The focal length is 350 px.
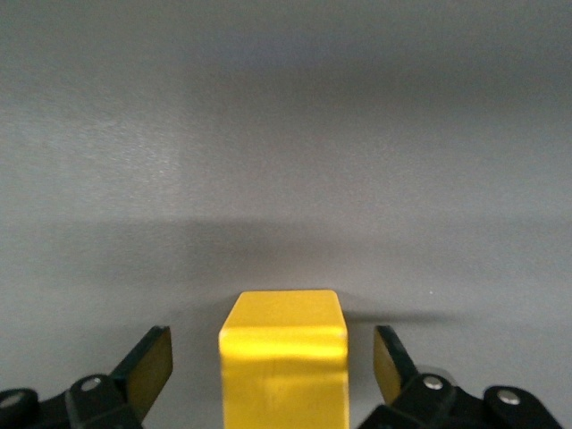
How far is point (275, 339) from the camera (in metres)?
0.12

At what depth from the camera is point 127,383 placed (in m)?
0.12

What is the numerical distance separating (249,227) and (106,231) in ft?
0.24

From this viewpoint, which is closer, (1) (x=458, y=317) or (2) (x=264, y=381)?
(2) (x=264, y=381)

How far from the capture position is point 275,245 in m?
0.17

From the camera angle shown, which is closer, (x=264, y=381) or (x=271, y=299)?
(x=264, y=381)

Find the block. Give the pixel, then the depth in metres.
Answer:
[284, 357], 0.121 metres

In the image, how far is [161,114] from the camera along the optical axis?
0.552ft

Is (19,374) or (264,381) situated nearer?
(264,381)

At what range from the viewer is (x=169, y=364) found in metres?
0.15

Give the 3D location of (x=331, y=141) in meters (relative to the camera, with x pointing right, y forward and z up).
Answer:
(0.021, 0.168, 0.036)

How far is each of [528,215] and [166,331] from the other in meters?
0.18

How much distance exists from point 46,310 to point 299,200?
142 millimetres

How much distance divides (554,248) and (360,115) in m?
0.12

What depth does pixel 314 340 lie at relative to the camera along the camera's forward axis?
12.1 centimetres

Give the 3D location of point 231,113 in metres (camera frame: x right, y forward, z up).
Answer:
(-0.028, 0.168, 0.049)

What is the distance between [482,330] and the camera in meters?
0.17

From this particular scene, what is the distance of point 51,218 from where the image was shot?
0.567 ft
